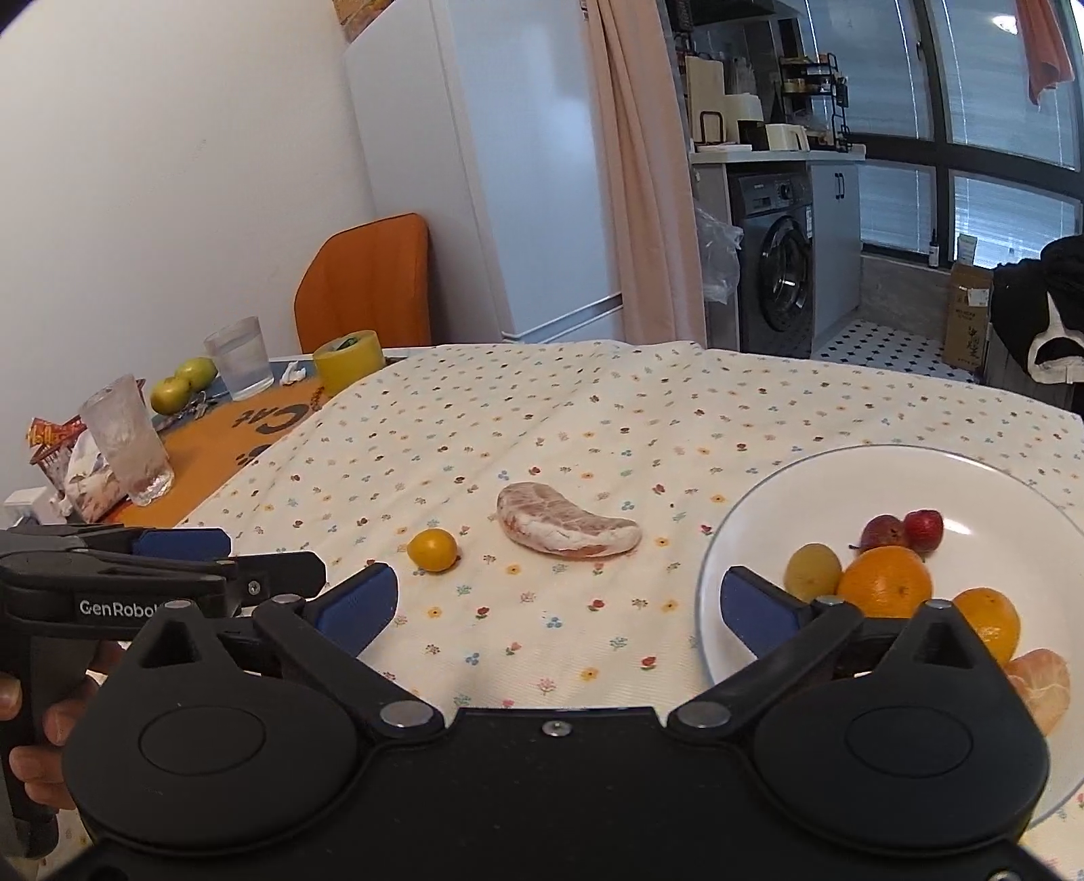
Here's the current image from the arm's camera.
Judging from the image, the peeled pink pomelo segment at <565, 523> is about 0.08m long.
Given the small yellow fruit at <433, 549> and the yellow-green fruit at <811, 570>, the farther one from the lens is the small yellow fruit.
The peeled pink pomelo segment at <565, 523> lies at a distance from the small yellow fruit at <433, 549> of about 0.07m.
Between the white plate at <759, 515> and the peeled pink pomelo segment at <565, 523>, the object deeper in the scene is the peeled pink pomelo segment.
